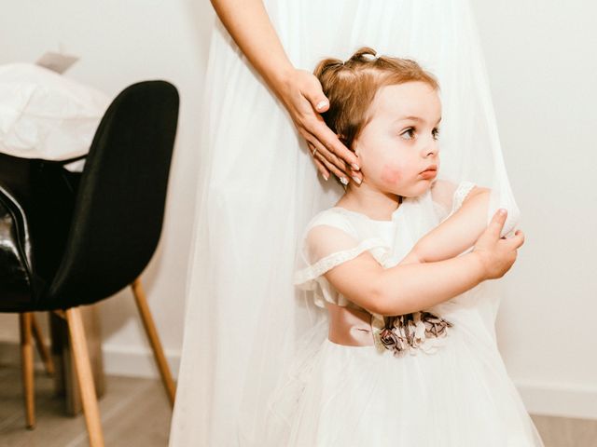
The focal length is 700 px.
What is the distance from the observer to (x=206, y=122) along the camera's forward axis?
1140 mm

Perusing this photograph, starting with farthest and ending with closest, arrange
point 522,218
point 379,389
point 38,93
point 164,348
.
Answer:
1. point 164,348
2. point 522,218
3. point 38,93
4. point 379,389

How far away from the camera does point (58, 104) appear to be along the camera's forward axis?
131cm

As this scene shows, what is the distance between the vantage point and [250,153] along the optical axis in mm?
1085

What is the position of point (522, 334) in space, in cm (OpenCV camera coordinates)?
(53, 26, 164)

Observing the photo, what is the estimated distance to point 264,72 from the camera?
3.47 feet

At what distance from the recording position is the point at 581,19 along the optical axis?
1.47 meters

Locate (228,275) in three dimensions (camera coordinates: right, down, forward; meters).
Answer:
(-0.11, 0.08, 1.08)

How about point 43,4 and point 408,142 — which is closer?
point 408,142

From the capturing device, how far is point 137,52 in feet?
5.78

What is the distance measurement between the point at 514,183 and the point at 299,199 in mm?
690

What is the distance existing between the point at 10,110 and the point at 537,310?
3.96ft

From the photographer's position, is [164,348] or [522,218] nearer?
[522,218]

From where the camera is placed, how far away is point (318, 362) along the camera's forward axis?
1030mm

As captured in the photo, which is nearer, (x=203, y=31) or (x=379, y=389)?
(x=379, y=389)

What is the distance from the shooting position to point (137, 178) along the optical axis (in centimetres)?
137

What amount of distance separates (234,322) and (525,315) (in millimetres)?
840

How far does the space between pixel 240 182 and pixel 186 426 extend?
16.1 inches

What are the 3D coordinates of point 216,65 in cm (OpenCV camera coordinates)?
(-13, -26, 114)

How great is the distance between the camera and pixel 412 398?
945 mm

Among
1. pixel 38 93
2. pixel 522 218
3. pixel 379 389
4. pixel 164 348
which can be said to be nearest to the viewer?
pixel 379 389

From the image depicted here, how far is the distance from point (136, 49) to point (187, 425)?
102 cm

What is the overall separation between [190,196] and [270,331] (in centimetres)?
79
